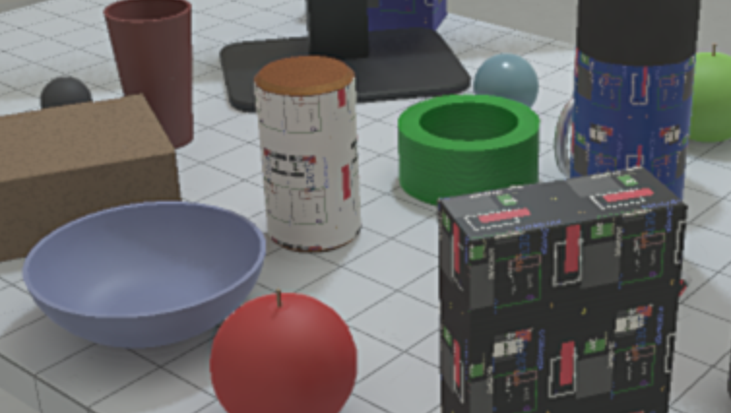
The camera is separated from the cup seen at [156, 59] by 37.7 inches.
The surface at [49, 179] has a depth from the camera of 32.7 inches.
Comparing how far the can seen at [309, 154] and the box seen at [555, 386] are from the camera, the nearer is the box.
